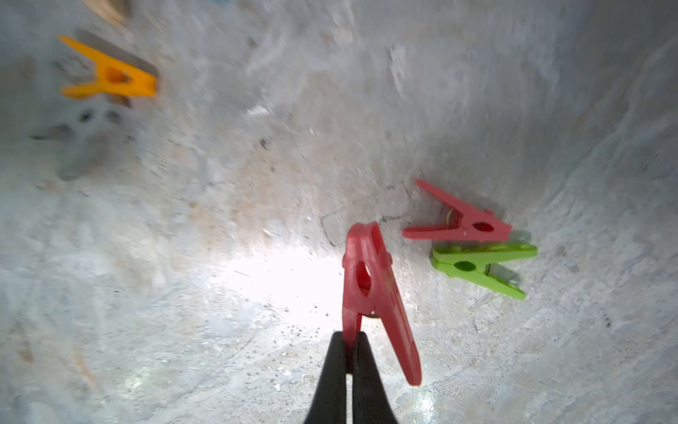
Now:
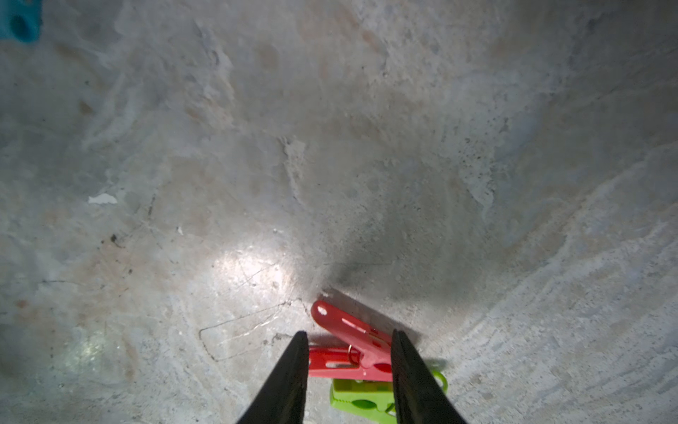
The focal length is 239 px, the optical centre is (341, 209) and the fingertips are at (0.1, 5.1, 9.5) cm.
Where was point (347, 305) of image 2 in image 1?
[441, 183]
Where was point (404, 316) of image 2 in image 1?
[490, 191]
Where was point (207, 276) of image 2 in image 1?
[329, 168]
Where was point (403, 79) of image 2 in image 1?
out of view
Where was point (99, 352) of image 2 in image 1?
[244, 244]
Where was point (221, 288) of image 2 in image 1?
[340, 177]
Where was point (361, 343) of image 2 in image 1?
[458, 206]
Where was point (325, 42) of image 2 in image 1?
out of view
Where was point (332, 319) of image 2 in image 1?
[430, 190]
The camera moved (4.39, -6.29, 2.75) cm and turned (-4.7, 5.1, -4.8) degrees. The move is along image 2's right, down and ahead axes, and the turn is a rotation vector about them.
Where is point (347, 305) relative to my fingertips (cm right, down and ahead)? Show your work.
Same point in image 1: (441, 183)
Lens distortion: small
Without the rotation = (441, 183) rotated by (4.7, -5.1, 4.8) degrees = (420, 172)
Disparity in y = 172 - 305 = -133 px
Pixels from centre = 172 - 209 = -37 px
Depth = (focal length * move down - pixels from centre * move ahead) / disparity = (239 * (-6.29) - (-37) * 2.75) / (-133) = (-1503.31 - (-101.75)) / (-133) = -1401.56 / (-133) = 10.5 cm
Right of the camera ~ 0.2 cm
Down from the camera ~ 3.9 cm
From the fingertips = (right, down, depth) - fingertips = (0.2, 3.9, 10.5) - (0.1, 5.1, 9.5) = (0.1, -1.2, 1.0) cm
Between the fingers? maybe
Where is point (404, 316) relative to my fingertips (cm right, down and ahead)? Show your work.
Same point in image 1: (490, 191)
Lens distortion: small
Without the rotation = (490, 191) rotated by (4.7, -5.1, 4.8) degrees = (465, 184)
Disparity in y = 184 - 316 = -132 px
Pixels from centre = 184 - 209 = -25 px
Depth = (focal length * move down - pixels from centre * move ahead) / disparity = (239 * (-6.29) - (-25) * 2.75) / (-132) = (-1503.31 - (-68.75)) / (-132) = -1434.56 / (-132) = 10.9 cm
Right of the camera ~ 2.8 cm
Down from the camera ~ 4.5 cm
From the fingertips = (right, down, depth) - fingertips = (2.8, 4.5, 10.9) - (0.1, 5.1, 9.5) = (2.7, -0.6, 1.4) cm
Between the fingers? maybe
